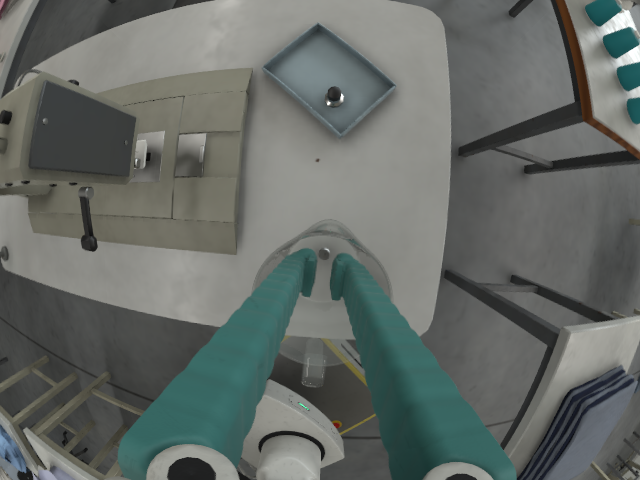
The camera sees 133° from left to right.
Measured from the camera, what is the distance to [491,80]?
1017 millimetres

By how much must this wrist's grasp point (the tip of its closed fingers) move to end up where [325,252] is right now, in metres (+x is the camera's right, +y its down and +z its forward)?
(0.003, -0.020, 0.053)

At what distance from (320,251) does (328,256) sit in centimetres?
1.2

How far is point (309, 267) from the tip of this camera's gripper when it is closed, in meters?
0.038

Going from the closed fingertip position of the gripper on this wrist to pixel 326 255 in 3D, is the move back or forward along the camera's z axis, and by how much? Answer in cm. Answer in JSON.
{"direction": "forward", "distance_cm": 5.3}

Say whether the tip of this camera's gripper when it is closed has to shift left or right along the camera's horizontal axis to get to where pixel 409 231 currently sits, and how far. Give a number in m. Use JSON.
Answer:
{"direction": "right", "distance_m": 0.117}

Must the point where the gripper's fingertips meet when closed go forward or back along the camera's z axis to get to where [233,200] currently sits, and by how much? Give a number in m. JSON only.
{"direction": "forward", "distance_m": 0.040}

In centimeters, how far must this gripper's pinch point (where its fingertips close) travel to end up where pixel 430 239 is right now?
16.4

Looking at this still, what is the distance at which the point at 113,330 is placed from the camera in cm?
121.0

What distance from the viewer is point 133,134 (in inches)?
9.67

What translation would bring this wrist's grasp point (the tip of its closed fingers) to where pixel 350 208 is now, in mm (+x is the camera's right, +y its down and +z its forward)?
(36, -78, 55)

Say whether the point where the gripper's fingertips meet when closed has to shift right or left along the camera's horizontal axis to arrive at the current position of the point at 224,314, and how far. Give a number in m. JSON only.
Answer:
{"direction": "left", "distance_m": 0.144}

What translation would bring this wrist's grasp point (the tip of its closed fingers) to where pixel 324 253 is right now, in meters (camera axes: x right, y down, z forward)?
(0.002, -0.019, 0.048)

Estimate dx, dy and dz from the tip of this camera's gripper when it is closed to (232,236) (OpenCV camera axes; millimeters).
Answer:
(-120, -41, 52)

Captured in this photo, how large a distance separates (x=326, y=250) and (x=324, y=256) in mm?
15

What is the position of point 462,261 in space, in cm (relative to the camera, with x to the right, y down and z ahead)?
(64.7, 9.8, 113.0)

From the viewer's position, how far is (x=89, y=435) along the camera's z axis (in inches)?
54.10

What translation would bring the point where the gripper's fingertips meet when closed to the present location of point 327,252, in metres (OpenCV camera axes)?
(0.006, -0.020, 0.053)

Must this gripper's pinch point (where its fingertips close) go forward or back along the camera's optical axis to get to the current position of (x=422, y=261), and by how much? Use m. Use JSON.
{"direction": "forward", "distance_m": 0.062}
